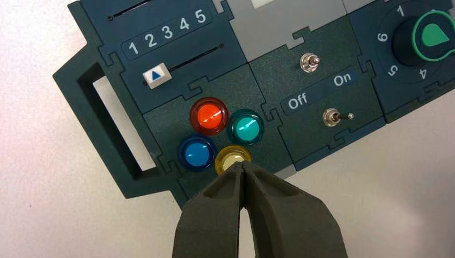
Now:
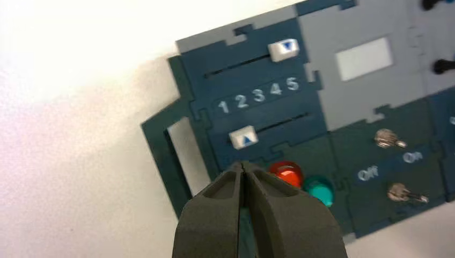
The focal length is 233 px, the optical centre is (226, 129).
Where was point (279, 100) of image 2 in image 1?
[189, 34]
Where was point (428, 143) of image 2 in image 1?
[357, 63]
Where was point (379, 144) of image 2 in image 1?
[304, 69]
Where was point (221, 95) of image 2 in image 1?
[129, 37]
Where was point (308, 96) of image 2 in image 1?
[220, 27]
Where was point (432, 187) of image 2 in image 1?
[367, 108]
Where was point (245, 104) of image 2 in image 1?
[155, 43]
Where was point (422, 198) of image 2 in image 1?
[349, 116]
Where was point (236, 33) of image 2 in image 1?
out of view
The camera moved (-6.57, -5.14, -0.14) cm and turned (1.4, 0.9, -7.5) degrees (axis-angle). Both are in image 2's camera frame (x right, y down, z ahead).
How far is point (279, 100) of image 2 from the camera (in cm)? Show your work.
Same point in image 1: (189, 34)
Lens distortion: small
Corrected for the turn = (189, 34) rotated by (-1.4, -0.9, 7.5) degrees = (198, 36)
Disparity in x = 198 - 279 = -81 px
Pixels from centre = 198 - 226 = -28 px
Depth = (focal length * move right - pixels from centre * move ahead) / disparity = (233 * (-6.57) - (-28) * (-0.14)) / (-81) = (-1530.81 - 3.92) / (-81) = -1534.73 / (-81) = 18.9 cm
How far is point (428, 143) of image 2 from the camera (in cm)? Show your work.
Same point in image 1: (357, 63)
Lens distortion: small
Corrected for the turn = (357, 63) rotated by (-1.4, -0.9, 7.5) degrees = (358, 87)
Disparity in x = 358 - 428 = -70 px
Pixels from centre = 358 - 226 = 132 px
Depth = (focal length * move right - pixels from centre * move ahead) / disparity = (233 * (-6.57) - 132 * (-0.14)) / (-70) = (-1530.81 - (-18.48)) / (-70) = -1512.33 / (-70) = 21.6 cm
